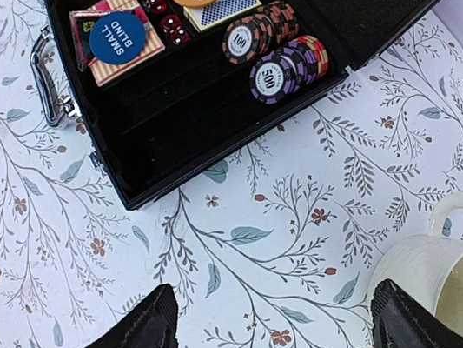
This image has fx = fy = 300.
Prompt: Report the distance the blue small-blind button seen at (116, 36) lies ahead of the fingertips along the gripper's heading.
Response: Around 6.6 inches forward.

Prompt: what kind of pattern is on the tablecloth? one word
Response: Floral

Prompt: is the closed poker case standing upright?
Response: The case isn't closed or upright; it's lying open, with chips visible inside.

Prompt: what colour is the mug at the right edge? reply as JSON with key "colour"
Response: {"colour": "white"}

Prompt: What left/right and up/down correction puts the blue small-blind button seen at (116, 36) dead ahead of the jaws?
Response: Move 5.0 inches to the left and 3.2 inches up to align with the blue small-blind button seen at (116, 36).

